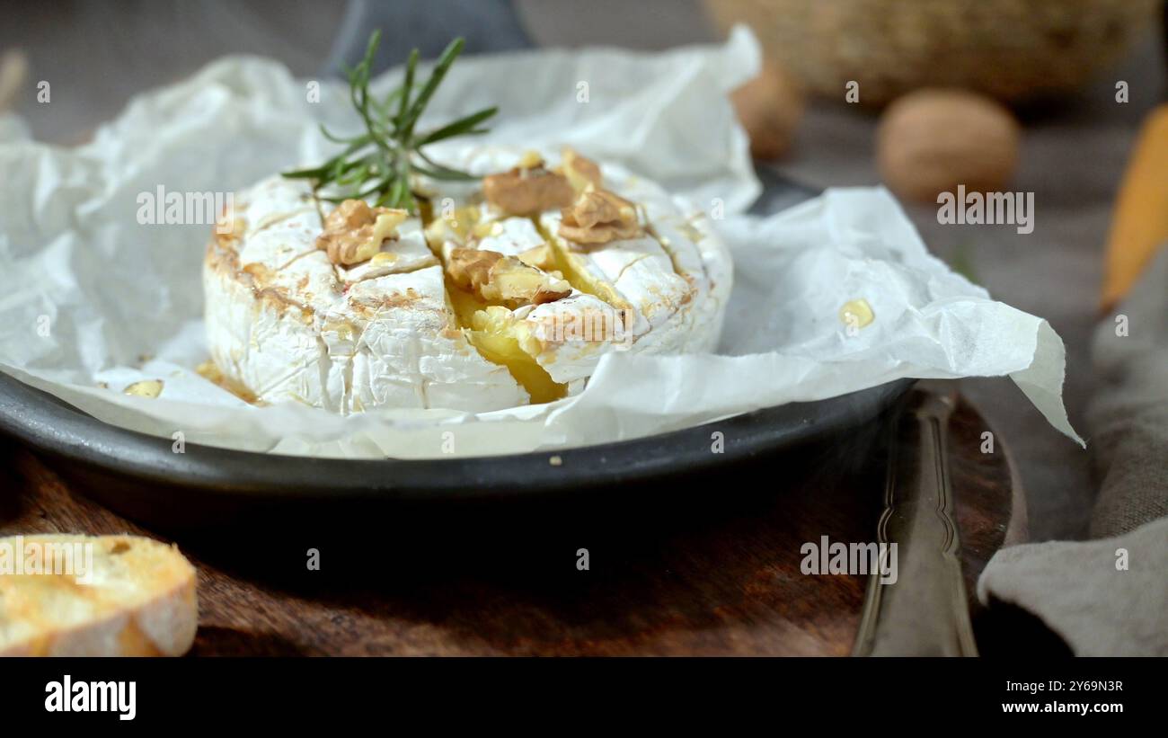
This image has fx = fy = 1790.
How wide does the whole walnut near (946,144) measure (centimeters)?
Answer: Approximately 3.2 centimeters.
Length of the walnut piece on cheese near (503,278) (longest side) (centimeters)?
Answer: Approximately 2.6 centimeters.
How long is it, the baked camembert cheese wheel near (460,288) (centimeters)?
Answer: Approximately 10.7 centimeters.
Tell me the actual length of the whole walnut near (946,144). [centimeters]
Answer: Approximately 4.6 centimeters.
what is distance of the whole walnut near (946,144) to the camera
[centimeters]
Answer: Approximately 56.7 centimeters.
